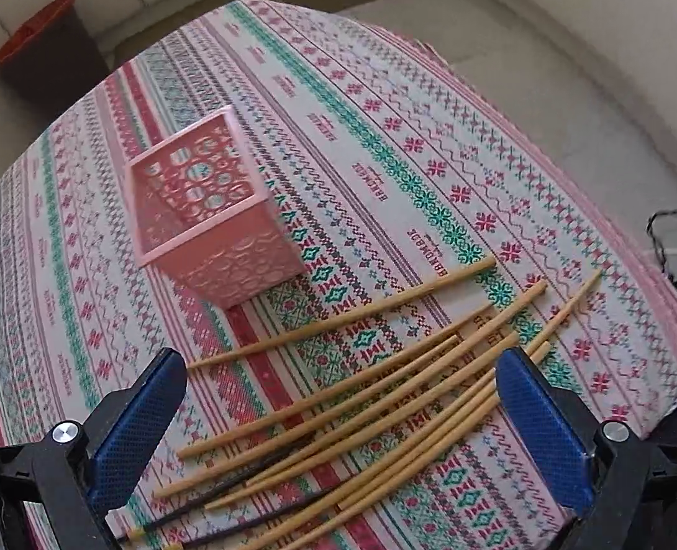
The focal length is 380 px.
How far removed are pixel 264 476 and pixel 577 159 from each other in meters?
0.661

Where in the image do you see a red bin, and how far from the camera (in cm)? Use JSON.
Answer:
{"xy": [46, 45], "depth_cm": 55.8}

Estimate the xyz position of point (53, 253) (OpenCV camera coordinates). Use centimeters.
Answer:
(-29.6, -1.6, 31.7)

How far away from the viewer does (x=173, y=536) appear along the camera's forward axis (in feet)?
0.703

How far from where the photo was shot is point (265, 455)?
229 millimetres

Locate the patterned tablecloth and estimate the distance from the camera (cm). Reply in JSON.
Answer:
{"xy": [405, 163], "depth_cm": 28.9}

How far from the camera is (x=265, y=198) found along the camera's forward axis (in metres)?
0.175

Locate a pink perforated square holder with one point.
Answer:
(206,219)

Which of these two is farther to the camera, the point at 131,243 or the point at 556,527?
the point at 131,243

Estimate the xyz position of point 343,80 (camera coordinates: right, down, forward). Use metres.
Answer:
(0.004, -0.184, 0.331)

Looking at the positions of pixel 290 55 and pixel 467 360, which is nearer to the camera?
pixel 467 360

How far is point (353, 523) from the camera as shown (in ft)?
0.679

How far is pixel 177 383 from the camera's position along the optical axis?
10.7 centimetres

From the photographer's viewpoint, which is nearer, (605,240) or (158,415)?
(158,415)

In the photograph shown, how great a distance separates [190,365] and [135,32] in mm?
1144

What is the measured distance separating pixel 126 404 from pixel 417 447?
0.182 m

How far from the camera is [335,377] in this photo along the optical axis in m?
0.243

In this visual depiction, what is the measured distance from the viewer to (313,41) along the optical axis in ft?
1.193

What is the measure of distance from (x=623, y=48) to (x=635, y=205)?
295 mm

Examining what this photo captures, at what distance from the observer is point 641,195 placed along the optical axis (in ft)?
1.687
